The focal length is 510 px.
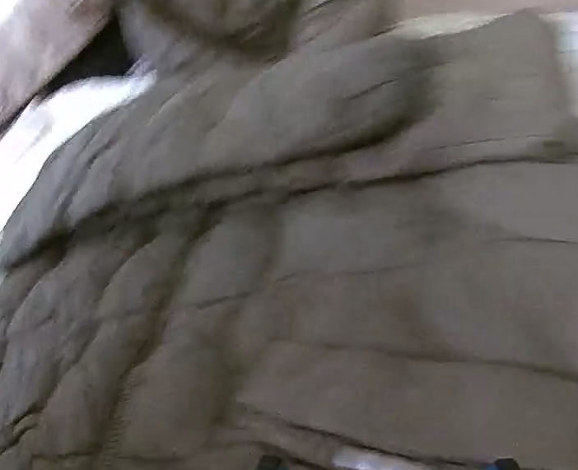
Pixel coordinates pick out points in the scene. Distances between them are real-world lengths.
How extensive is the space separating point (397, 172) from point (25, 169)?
2.095 feet

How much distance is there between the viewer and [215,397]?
0.203 meters

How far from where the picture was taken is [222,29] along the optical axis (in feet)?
1.774

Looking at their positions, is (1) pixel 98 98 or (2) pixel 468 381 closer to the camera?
(2) pixel 468 381

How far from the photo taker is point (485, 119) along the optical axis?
0.273 m

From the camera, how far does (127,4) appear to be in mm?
525

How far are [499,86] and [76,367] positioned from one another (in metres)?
0.295

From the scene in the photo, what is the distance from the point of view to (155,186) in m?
0.344

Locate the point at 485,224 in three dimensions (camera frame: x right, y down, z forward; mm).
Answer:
(88, -7, 219)

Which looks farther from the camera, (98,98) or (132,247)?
(98,98)

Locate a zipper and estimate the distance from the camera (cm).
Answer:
(387,467), 14.5 cm

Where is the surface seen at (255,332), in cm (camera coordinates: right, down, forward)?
(-1.5, 4.3, 22.6)

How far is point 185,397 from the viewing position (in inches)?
8.16

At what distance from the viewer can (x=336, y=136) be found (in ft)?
1.006

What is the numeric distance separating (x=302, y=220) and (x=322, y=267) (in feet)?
0.153

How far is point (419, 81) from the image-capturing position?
12.40 inches

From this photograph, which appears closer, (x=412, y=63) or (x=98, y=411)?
(x=98, y=411)

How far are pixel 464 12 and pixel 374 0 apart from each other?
154 mm
